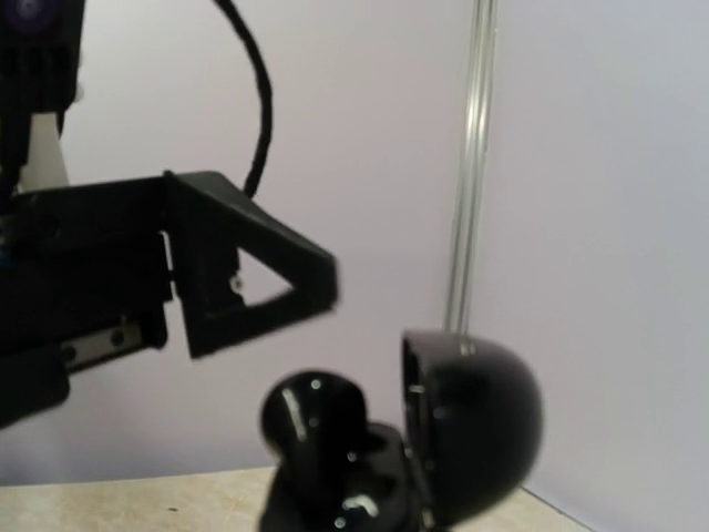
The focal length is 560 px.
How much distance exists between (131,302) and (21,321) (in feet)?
0.13

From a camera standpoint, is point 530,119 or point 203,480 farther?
point 530,119

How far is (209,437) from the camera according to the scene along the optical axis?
798 mm

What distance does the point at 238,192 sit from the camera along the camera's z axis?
18.3 cm

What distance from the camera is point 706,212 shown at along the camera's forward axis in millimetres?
592

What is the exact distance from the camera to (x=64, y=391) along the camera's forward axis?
164 mm

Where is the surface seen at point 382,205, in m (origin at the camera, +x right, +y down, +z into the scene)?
(0.054, -0.096, 0.892)

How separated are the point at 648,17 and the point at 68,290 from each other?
76.0 cm

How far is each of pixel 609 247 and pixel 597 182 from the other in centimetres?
9.3

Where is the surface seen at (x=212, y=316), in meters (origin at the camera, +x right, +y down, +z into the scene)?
(-0.046, 0.017, 0.186)

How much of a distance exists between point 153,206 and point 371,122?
0.71 meters

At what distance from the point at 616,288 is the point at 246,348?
20.51 inches

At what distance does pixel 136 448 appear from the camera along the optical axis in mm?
748

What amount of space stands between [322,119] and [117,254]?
2.218 ft

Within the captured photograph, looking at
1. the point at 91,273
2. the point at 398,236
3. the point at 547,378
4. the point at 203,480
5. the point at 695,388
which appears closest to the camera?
the point at 91,273

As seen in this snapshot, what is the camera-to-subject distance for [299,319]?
0.16 metres

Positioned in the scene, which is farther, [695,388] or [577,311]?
[577,311]

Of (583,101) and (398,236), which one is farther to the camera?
(398,236)

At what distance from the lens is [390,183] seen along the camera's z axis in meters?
0.90

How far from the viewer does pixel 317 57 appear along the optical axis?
0.80 meters

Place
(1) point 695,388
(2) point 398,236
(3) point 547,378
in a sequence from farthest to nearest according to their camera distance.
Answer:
(2) point 398,236 > (3) point 547,378 > (1) point 695,388

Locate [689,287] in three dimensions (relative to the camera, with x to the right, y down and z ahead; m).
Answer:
(0.404, 0.025, 0.609)

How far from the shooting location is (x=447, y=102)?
0.93 m
